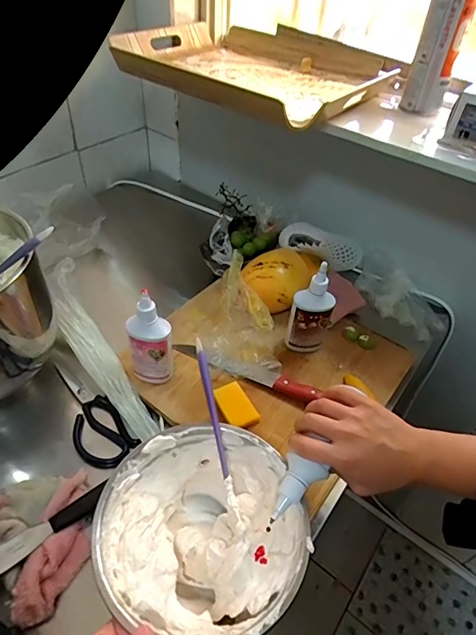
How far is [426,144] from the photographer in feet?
1.888

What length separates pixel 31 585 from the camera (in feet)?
1.337

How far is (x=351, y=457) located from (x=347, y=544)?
97.1 cm

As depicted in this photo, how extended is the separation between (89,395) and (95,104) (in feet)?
2.038

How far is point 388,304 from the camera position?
731mm

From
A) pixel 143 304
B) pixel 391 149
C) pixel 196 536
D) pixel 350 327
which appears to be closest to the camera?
pixel 196 536

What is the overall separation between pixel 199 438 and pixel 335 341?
0.291 meters

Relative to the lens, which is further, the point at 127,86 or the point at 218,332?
the point at 127,86

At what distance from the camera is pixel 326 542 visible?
117.5 centimetres

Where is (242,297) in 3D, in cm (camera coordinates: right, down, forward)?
(0.7, -3.1, 64.1)

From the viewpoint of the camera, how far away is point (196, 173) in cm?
95.5

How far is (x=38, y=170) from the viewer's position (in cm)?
83.9

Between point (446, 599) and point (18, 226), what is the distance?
1.346 meters

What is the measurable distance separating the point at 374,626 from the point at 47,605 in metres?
0.991

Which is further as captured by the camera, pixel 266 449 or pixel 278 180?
pixel 278 180

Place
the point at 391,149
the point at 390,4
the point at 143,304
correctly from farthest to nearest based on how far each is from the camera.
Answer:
the point at 390,4 → the point at 391,149 → the point at 143,304

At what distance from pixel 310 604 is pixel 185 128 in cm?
122.7

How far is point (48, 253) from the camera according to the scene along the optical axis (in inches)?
30.85

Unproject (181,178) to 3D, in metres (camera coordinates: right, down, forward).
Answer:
(-0.138, -0.340, 1.009)

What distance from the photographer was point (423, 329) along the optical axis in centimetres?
70.6

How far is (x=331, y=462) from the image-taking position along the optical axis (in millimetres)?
399

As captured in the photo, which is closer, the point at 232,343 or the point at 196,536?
the point at 196,536

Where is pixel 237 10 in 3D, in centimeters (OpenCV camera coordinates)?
(-0.1, -94.1, 126.5)
